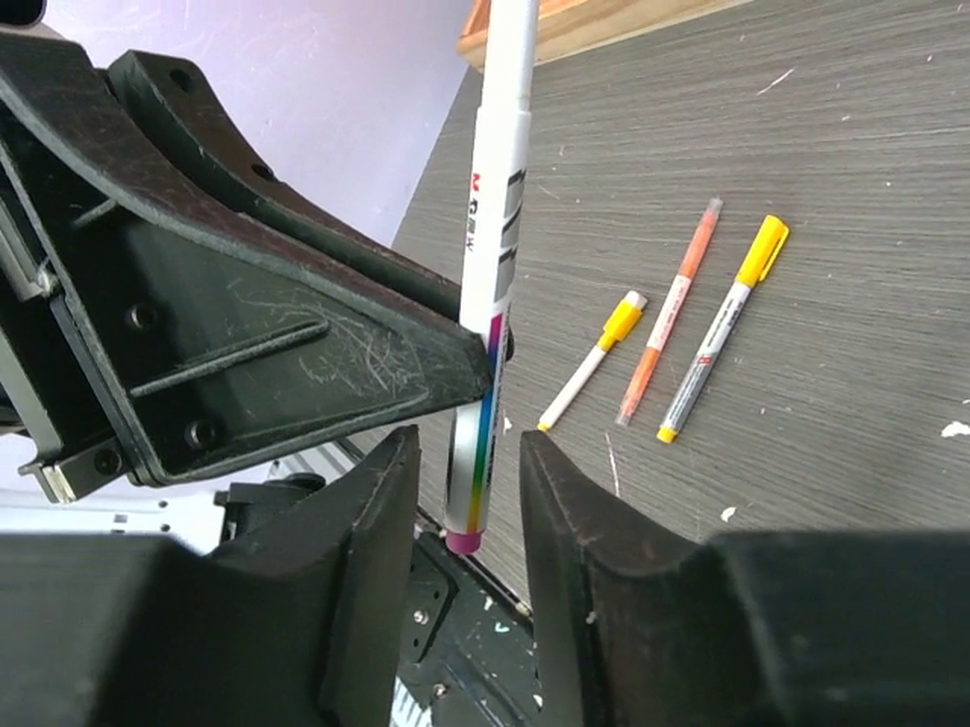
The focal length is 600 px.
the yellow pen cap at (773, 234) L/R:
right
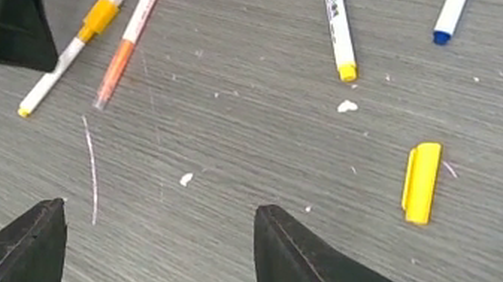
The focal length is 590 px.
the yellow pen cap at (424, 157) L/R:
right
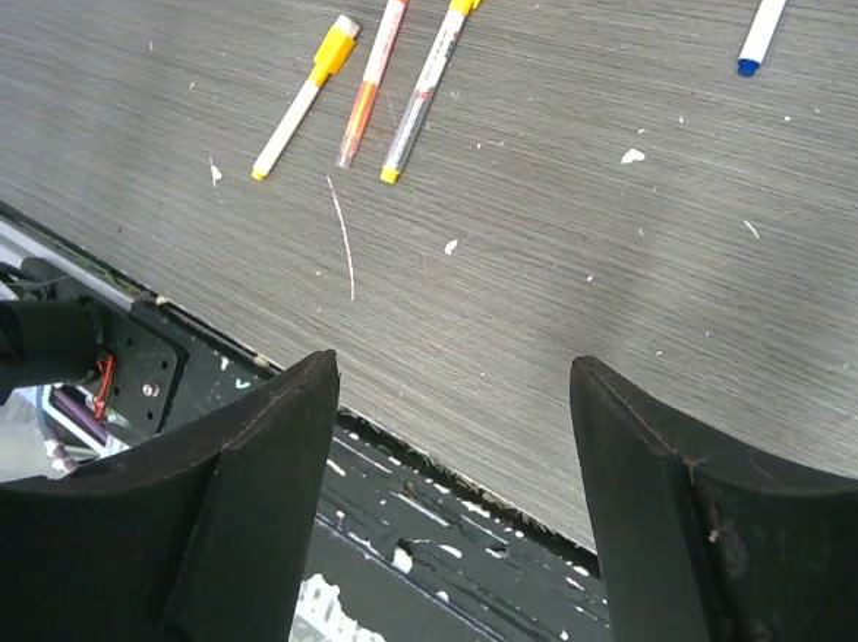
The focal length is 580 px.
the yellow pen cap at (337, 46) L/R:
left
